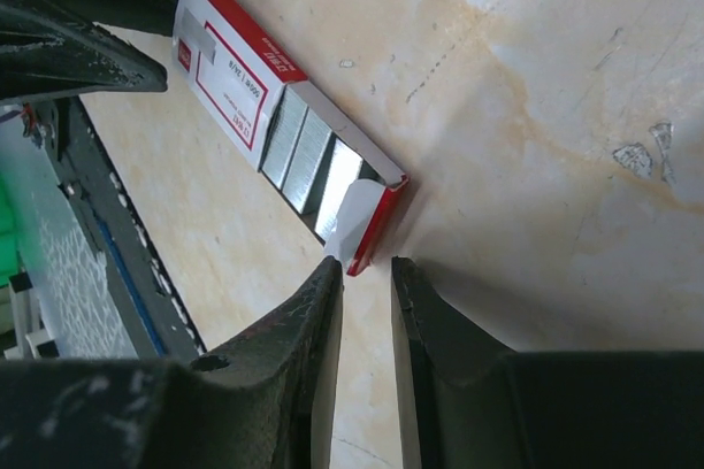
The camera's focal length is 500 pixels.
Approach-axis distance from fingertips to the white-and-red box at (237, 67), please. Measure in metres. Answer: 0.063 metres
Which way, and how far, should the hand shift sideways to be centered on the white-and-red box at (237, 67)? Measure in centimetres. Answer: Left by 4.5 centimetres
